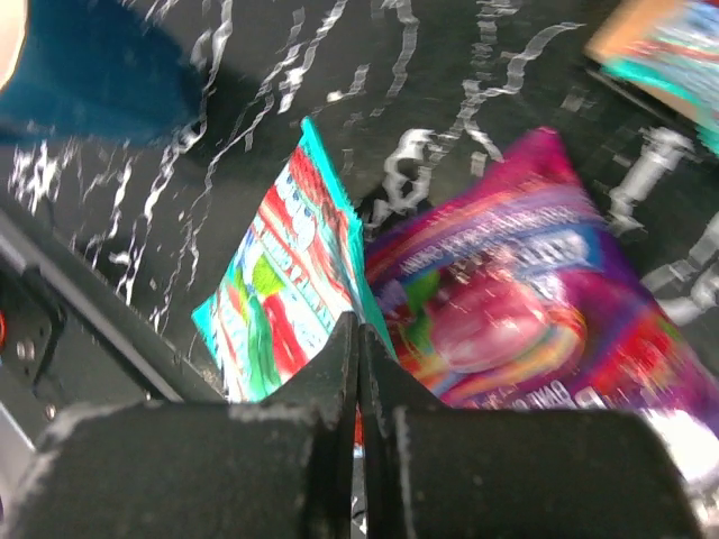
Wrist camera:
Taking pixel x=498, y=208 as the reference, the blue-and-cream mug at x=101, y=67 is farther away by 3.0 cm.
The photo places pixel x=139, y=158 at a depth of 31.2 cm.
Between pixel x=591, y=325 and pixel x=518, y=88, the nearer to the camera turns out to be pixel x=591, y=325.
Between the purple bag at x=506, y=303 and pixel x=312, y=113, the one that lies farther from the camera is pixel x=312, y=113.
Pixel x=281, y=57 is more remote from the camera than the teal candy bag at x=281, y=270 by 7.3 cm.
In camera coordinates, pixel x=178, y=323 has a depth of 29.9 cm.
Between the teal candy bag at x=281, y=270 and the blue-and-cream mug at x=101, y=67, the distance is 13.9 cm.
